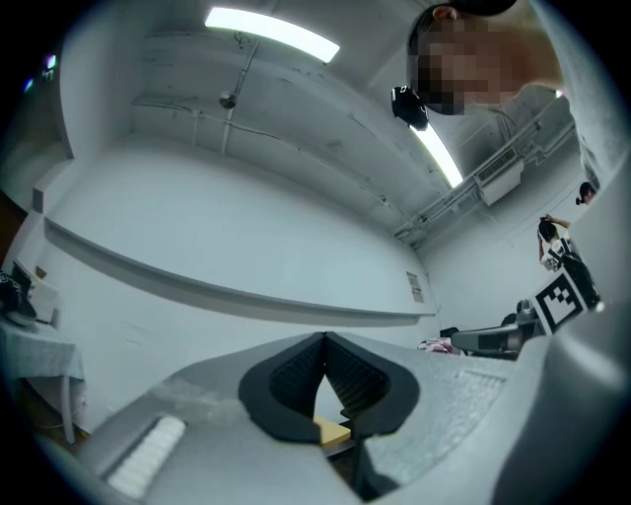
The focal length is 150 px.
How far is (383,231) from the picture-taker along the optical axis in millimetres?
2524

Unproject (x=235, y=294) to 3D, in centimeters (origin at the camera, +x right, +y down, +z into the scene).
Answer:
(-62.1, 29.4, 101.6)

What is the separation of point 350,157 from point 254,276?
1883 millimetres

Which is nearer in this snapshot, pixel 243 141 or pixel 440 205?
pixel 243 141

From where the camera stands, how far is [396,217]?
236.2cm

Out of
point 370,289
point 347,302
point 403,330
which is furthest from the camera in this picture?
point 403,330

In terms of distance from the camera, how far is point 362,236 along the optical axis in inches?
80.87

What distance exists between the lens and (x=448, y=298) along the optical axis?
2.178 m

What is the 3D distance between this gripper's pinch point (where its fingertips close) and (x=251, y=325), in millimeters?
1111

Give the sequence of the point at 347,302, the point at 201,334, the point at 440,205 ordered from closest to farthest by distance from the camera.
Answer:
1. the point at 201,334
2. the point at 347,302
3. the point at 440,205

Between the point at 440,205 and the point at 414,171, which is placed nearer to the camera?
the point at 414,171

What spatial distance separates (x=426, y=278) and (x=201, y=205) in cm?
366.9

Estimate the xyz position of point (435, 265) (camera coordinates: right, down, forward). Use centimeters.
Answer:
(235.7, 21.2, 254.6)

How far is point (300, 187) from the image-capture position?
1.876 metres

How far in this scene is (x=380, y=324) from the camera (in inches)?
64.19

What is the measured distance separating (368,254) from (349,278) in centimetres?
57.1

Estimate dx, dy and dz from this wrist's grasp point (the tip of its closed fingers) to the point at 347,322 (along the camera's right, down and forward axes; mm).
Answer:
(292, 627, 1317)

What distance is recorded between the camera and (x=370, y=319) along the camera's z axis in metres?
1.599

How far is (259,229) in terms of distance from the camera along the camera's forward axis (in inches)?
49.19

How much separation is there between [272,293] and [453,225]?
3.406 metres

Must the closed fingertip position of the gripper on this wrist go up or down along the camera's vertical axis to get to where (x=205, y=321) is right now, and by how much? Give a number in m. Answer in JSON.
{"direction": "down", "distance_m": 0.400}

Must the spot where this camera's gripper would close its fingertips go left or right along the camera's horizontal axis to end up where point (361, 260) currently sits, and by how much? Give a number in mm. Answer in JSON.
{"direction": "right", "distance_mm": 517}

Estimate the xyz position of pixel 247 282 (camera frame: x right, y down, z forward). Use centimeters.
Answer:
(-49.4, 19.3, 98.5)

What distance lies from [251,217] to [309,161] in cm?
104.0

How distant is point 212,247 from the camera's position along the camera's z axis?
37.82 inches

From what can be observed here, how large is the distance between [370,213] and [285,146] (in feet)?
5.061

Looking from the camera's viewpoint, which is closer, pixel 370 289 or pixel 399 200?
pixel 370 289
